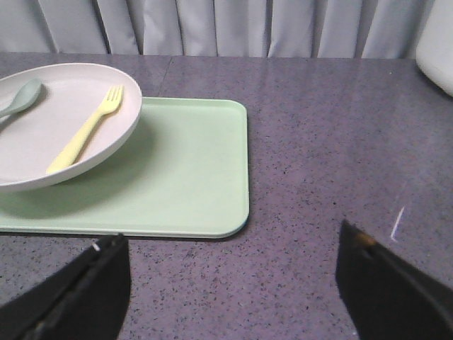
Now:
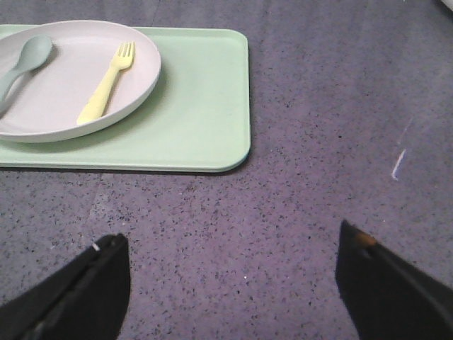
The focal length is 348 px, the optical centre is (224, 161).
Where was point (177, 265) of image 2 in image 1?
[176, 337]
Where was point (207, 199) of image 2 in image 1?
[207, 266]
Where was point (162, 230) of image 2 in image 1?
[162, 299]
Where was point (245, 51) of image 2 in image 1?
[244, 119]
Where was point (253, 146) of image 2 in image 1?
[251, 211]
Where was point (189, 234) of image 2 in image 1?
[188, 303]
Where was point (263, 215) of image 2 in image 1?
[262, 284]
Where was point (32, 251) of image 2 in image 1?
hidden
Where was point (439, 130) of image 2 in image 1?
[429, 198]
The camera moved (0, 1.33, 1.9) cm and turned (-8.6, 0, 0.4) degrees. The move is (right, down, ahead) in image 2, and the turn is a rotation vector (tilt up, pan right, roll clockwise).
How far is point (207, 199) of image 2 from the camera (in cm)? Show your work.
Same point in image 1: (207, 266)
Lens distortion: small
With the camera's turn undone = (207, 266) rotated by (8.6, 0, -0.4) degrees = (208, 211)
Disparity in y = 211 - 199 = 12 px
Pixels from centre = 211 - 161 = 50 px
Depth = (focal length × move down - pixels from centre × move ahead) / disparity = (348 × 1.33 - 50 × 1.9) / 12 = (462.84 - 95) / 12 = 367.84 / 12 = 30.7 cm
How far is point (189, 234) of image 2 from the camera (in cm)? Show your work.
Same point in image 1: (188, 303)
Lens distortion: small
With the camera's turn undone = (188, 303) rotated by (8.6, 0, -0.4) degrees = (190, 245)
Disparity in y = 245 - 234 = 11 px
Pixels from centre = 245 - 161 = 84 px
Depth = (focal length × move down - pixels from centre × move ahead) / disparity = (348 × 1.33 - 84 × 1.9) / 11 = (462.84 - 159.6) / 11 = 303.24 / 11 = 27.6 cm
